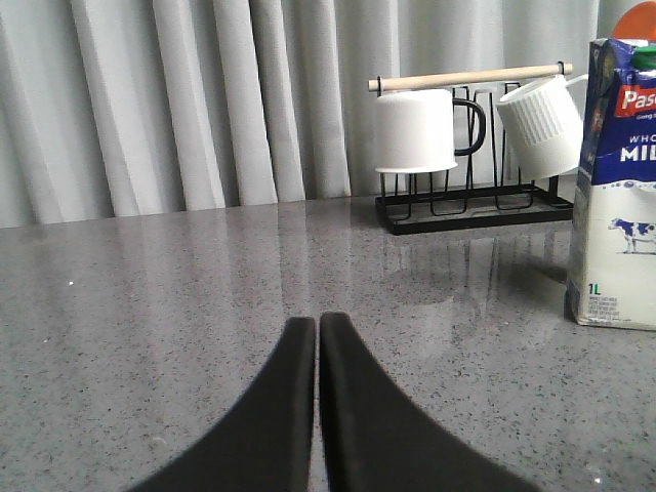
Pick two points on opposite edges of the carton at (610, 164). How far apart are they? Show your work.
True span ~ 20.4 cm
Opposite edges: (610, 38), (610, 326)
Span in the image = 326 - 38 = 288 px
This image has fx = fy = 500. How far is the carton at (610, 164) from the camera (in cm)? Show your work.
Depth = focal length * true span / span in the image = 500 * 20.4 / 288 = 35.4 cm
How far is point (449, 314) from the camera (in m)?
0.414
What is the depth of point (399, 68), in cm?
74.8
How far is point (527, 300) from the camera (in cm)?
42.6
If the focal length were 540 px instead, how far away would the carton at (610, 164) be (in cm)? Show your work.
Depth = focal length * true span / span in the image = 540 * 20.4 / 288 = 38.2 cm
